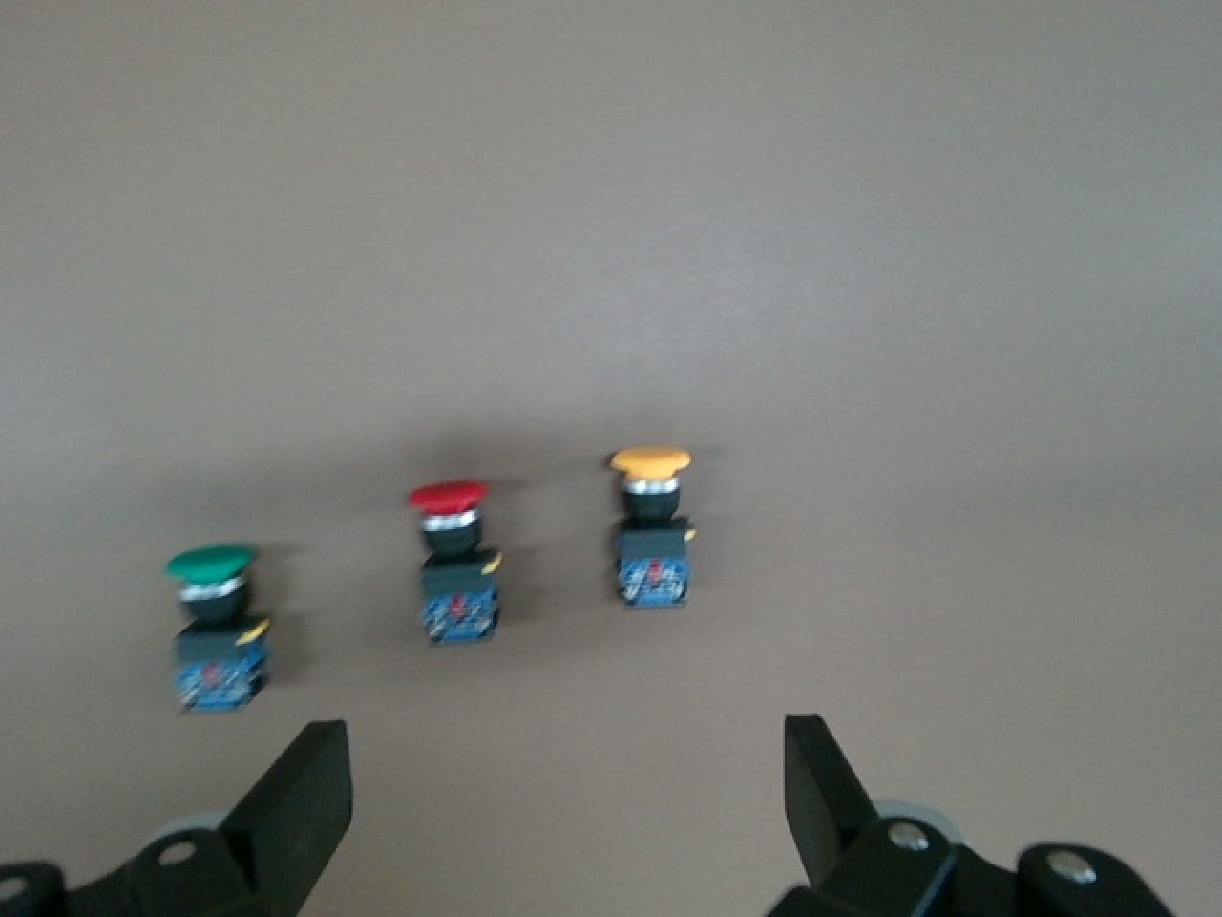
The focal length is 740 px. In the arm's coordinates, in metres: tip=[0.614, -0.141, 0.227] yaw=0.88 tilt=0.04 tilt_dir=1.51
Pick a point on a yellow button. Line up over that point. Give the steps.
Yellow button: at (652, 463)
Going straight down, the gripper lands at: (578, 530)
Offset right in the image ≈ 0.037 m
Offset up in the image ≈ 0.038 m
Image right, in the arm's axes = (cos(yaw), sin(yaw)) = (cos(0.88), sin(0.88)) = (0.637, 0.771)
Image up, in the arm's axes = (-sin(yaw), cos(yaw)) = (-0.771, 0.637)
Move = offset right × image right + offset up × image up = 0.037 × (0.637, 0.771) + 0.038 × (-0.771, 0.637) = (-0.006, 0.053) m
Target = tip + move = (0.614, -0.141) + (-0.006, 0.053) = (0.608, -0.088) m
Length of the move = √((-0.006)² + 0.053²) = 0.053 m
Lined up before moving (within 0.02 m)? 0.053 ≥ 0.02, so no
